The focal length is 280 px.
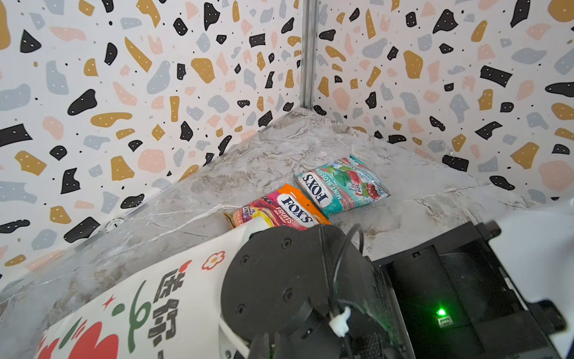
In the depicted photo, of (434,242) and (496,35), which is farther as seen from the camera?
(496,35)

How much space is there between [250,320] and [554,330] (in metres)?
0.133

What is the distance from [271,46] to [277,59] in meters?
0.041

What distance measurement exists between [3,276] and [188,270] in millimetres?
475

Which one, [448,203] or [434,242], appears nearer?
[434,242]

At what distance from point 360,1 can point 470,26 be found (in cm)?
23.9

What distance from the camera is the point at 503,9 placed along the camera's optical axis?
536 mm

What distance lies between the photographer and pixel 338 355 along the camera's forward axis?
0.450 ft

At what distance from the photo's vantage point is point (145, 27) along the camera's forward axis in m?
0.466

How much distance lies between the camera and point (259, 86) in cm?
72.1

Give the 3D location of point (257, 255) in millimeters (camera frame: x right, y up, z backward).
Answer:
(-16, -39, -147)

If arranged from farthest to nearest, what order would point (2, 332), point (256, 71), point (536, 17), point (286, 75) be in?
point (286, 75) > point (256, 71) > point (536, 17) > point (2, 332)

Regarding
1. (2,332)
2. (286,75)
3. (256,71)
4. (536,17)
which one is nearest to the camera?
(2,332)

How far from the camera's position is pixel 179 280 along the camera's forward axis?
0.182 m

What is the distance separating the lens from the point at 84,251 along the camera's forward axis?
468mm

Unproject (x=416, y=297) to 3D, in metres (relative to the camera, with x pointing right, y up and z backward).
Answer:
(0.076, -0.065, -0.162)

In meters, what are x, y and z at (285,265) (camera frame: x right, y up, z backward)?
(-0.001, -0.040, -0.133)

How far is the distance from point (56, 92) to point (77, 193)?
164 mm

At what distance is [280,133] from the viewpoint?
2.439ft

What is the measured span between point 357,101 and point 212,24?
424 millimetres

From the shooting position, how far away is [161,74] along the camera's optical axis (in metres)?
0.517

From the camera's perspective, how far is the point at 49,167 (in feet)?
1.398

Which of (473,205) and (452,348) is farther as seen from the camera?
(473,205)
